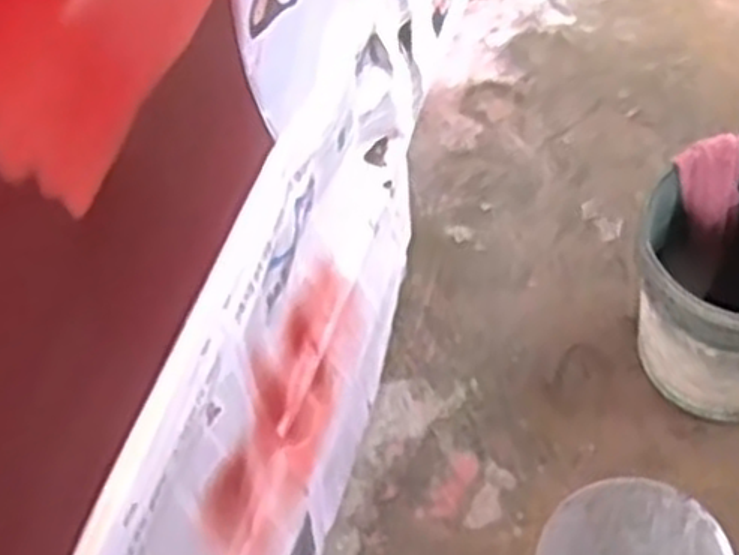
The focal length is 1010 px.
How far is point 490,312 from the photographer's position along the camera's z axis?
174.3 centimetres

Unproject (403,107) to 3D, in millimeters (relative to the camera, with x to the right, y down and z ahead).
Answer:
(52, -249, 1465)

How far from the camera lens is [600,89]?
80.95 inches

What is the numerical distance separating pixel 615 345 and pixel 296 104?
75.8cm

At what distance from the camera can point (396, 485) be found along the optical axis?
5.201ft

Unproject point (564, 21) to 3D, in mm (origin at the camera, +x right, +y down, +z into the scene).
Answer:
(427, -559, 2154)

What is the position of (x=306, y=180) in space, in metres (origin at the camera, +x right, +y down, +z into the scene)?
(-0.072, -0.114, 1.190)

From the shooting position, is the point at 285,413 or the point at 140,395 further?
the point at 285,413

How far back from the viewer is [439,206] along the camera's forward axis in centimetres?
188.8

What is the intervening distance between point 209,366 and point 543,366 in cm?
77.2

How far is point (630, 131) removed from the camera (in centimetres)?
191.4

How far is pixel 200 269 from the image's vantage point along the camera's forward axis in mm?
990

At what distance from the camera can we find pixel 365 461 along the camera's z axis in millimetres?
1620

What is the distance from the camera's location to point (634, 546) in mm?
396

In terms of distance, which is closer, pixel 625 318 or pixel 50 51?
pixel 50 51

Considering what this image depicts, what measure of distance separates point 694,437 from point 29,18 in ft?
3.943

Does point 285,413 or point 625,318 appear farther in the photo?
point 625,318

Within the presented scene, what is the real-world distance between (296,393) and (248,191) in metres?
0.294

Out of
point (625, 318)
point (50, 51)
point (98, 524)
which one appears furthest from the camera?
point (625, 318)

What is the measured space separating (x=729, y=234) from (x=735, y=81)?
493 mm

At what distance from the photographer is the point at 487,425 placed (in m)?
1.608

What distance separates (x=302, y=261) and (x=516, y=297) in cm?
60.7

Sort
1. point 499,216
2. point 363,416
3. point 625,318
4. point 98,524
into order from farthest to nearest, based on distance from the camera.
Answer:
point 499,216 → point 625,318 → point 363,416 → point 98,524
